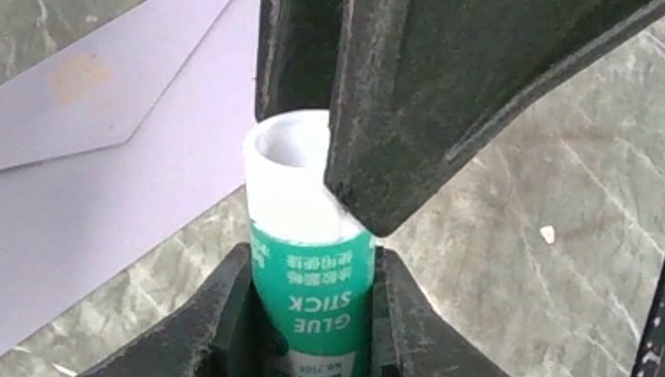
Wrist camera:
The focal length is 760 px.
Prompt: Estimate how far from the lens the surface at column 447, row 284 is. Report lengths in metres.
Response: 0.407

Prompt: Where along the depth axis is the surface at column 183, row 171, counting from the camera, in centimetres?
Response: 39.0

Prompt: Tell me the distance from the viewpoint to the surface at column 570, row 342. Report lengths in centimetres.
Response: 41.4

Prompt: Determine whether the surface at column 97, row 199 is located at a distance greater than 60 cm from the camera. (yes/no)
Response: no

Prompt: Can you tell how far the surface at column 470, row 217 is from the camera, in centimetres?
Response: 41.9

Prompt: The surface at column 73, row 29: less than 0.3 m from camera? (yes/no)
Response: no

